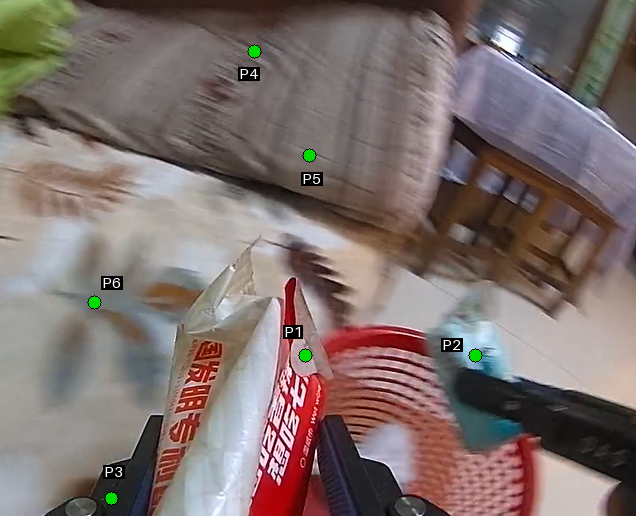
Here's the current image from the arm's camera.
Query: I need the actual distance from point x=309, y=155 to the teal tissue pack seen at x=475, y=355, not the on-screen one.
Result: approximately 30.8 cm
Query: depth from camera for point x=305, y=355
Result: approximately 11.7 cm
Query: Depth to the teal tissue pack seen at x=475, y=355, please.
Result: approximately 21.8 cm
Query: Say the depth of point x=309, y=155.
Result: approximately 46.1 cm
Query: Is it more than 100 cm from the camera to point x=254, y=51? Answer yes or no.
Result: no
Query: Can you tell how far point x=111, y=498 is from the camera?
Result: approximately 6.7 cm
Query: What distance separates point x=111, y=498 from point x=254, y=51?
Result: approximately 59.1 cm
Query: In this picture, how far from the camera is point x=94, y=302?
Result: approximately 27.8 cm
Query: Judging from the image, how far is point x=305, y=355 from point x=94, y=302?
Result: approximately 22.7 cm
